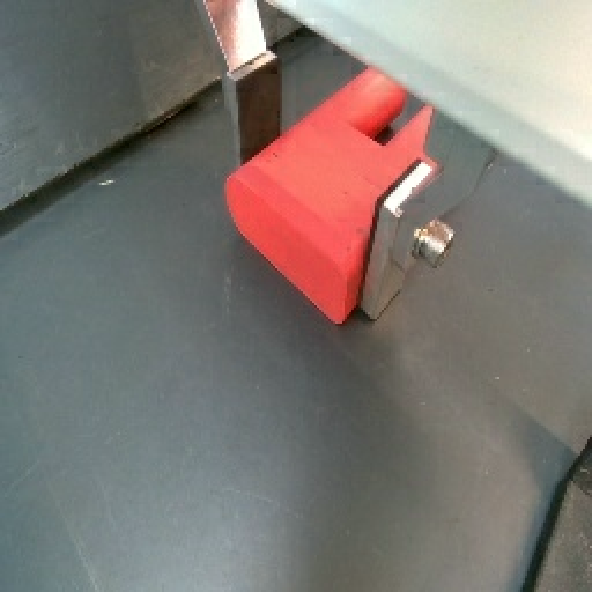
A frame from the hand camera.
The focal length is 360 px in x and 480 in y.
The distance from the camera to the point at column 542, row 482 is 0.104 meters.
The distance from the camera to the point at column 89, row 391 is 0.122 meters.
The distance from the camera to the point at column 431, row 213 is 0.103 meters.
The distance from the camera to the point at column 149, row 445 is 0.113 meters.
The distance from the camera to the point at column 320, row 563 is 0.096 meters.
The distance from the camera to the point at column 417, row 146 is 0.154 meters.
